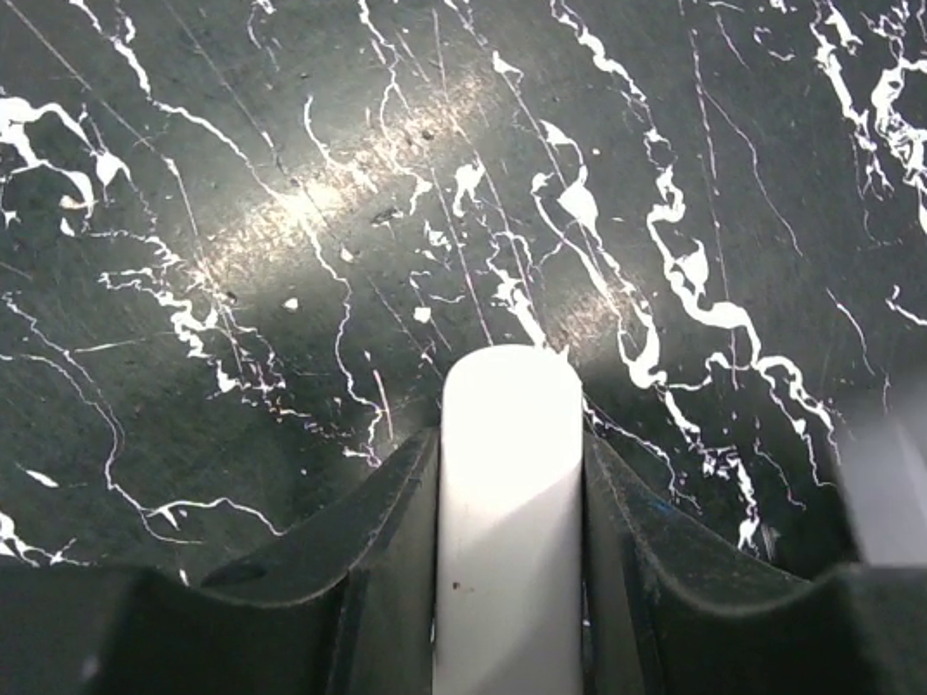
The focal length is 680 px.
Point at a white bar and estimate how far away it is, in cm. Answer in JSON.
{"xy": [507, 673], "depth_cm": 12.0}
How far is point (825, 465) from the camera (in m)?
0.34
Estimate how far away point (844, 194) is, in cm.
32.5
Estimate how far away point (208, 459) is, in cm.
24.6
